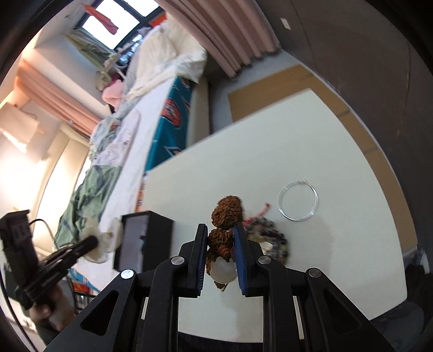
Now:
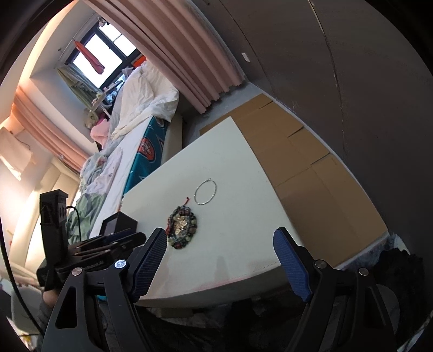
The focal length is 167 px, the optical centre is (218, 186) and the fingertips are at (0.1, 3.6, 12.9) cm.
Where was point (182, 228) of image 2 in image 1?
[265, 253]
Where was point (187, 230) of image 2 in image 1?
[275, 259]
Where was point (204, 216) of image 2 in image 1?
[302, 241]
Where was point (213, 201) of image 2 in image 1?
[315, 219]
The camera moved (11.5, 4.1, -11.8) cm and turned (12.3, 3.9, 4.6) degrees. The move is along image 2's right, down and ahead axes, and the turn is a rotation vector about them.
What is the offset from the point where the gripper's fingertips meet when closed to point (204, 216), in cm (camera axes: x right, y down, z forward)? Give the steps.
Match in image 1: (302, 241)
Lens distortion: too large to triangulate
Depth ~ 27.8 cm
Right of the camera ~ -2.5 cm
Down from the camera ~ 5.0 cm
From the fingertips = (right, down, depth) - fingertips = (-2.5, 5.0, 27.8) - (0.1, 3.6, 12.9) = (-2.6, 1.4, 14.9) cm
Would closing now pinch that exact spot? no
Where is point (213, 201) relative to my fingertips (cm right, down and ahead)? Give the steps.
Match in image 1: (315, 219)
Lens distortion: too large to triangulate
Depth ~ 28.5 cm
Right of the camera = (x - centre x) * depth / focal length = (213 - 218) * 28.5 / 167 = -0.9 cm
Down from the camera = (y - centre y) * depth / focal length = (201 - 186) * 28.5 / 167 = 2.6 cm
From the fingertips = (right, down, depth) - fingertips = (-0.9, 2.6, 28.5) - (0.1, 3.6, 12.9) = (-1.0, -1.0, 15.6) cm
Would closing now pinch that exact spot? no
